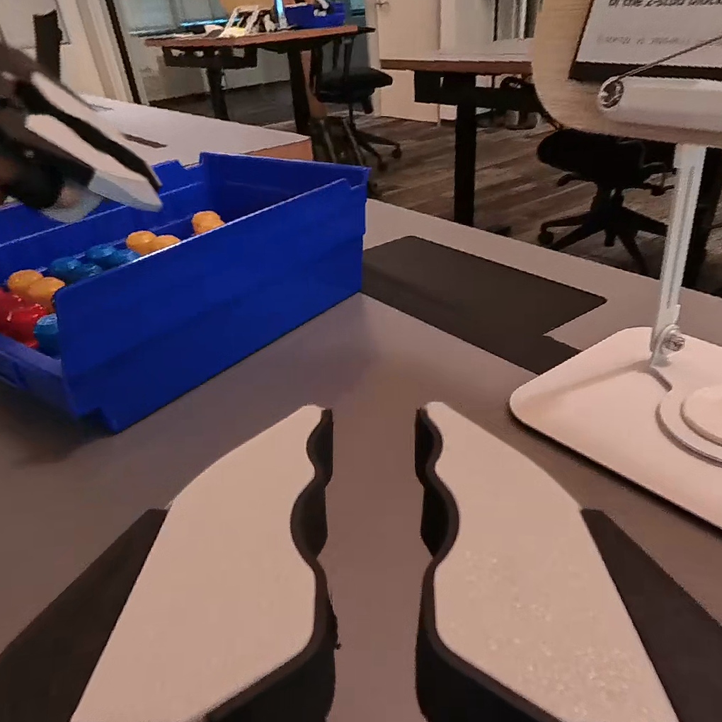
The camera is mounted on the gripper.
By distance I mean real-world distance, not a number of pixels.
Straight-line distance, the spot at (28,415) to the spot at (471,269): 0.399 m.
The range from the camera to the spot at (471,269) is 0.571 m.
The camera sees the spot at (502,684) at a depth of 0.061 m.
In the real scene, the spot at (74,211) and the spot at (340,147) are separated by 3.265 m, point to point.
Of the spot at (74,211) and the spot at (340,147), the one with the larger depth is the spot at (340,147).
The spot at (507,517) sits 0.090 m from the camera.
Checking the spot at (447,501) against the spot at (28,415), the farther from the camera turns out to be the spot at (28,415).
